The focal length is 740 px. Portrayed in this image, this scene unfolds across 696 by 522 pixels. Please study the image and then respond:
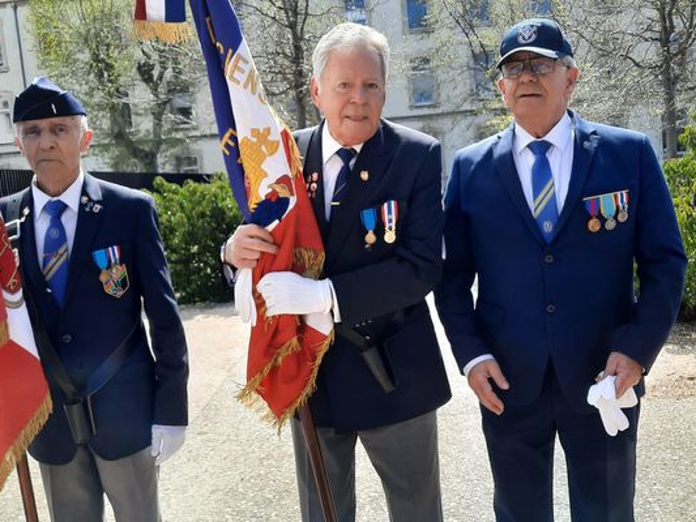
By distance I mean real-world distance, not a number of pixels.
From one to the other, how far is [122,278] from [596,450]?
5.93ft

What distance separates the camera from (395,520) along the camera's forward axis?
2.64 m

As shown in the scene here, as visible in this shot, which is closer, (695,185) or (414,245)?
(414,245)

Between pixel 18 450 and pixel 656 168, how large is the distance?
2363 millimetres

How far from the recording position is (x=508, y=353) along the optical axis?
265 centimetres

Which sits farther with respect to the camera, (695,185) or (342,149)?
(695,185)

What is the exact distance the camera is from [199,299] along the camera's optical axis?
10.4m

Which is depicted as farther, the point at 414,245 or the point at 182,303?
the point at 182,303

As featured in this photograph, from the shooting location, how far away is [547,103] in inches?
101

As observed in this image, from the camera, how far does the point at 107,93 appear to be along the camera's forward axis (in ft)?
85.6

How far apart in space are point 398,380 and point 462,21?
82.0ft

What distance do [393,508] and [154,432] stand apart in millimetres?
916

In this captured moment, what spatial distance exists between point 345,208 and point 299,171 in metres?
0.20

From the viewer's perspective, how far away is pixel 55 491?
2.70 meters

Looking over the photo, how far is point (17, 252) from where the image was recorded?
2650mm

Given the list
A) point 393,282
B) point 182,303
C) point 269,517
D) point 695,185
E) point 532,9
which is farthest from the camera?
point 532,9

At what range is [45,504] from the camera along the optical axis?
4369 millimetres

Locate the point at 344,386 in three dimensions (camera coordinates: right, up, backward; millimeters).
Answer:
(-13, -436, -2556)

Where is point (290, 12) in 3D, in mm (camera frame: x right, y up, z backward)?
(-1057, 4584, -13644)

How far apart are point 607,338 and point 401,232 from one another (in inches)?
32.3

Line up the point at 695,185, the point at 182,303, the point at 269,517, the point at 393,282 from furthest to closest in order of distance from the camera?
the point at 182,303
the point at 695,185
the point at 269,517
the point at 393,282

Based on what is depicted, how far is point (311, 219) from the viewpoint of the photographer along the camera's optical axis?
2.45 metres

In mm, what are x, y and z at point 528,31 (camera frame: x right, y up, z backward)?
(622, 790, -2536)
